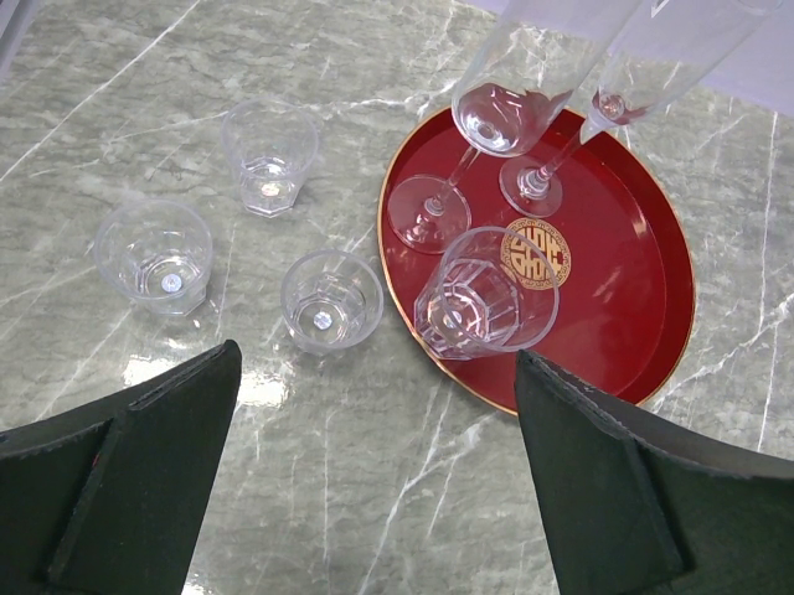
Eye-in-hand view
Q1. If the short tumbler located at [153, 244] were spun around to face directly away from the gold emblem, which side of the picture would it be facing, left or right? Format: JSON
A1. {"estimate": "left"}

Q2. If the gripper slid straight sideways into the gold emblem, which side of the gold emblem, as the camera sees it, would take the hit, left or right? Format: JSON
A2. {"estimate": "left"}

